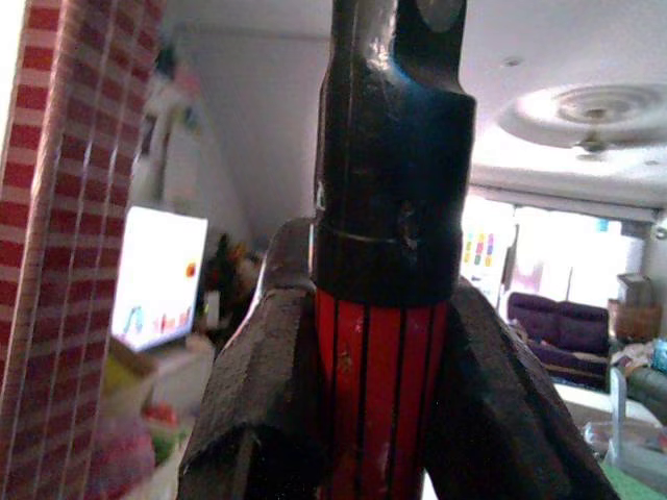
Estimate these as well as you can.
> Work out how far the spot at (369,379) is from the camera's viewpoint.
62 mm.
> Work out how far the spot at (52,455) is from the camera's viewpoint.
576 mm.
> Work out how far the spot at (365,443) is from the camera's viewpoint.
65 mm.
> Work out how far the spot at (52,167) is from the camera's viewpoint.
504 mm.
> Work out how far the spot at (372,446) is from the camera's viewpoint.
65 mm.
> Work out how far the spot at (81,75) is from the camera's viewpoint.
525 mm.
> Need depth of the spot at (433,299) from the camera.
61 mm.
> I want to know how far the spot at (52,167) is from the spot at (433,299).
575 mm.
